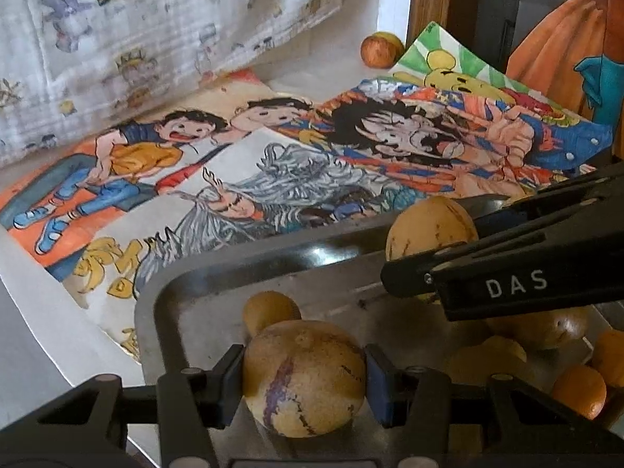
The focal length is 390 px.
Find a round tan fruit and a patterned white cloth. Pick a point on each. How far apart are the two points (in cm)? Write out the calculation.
Round tan fruit: pixel (301, 370), depth ≈ 12.6 cm
Patterned white cloth: pixel (36, 21), depth ≈ 22.8 cm
Difference in the image plane ≈ 33.2 cm
Depth difference = 22.8 - 12.6 = 10.2 cm
Total distance = √(difference in the image plane² + depth difference²) = √(33.2² + 10.2²) = 34.7 cm
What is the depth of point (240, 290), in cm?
22.1
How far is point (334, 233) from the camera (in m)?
0.24
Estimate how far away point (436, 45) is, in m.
0.62
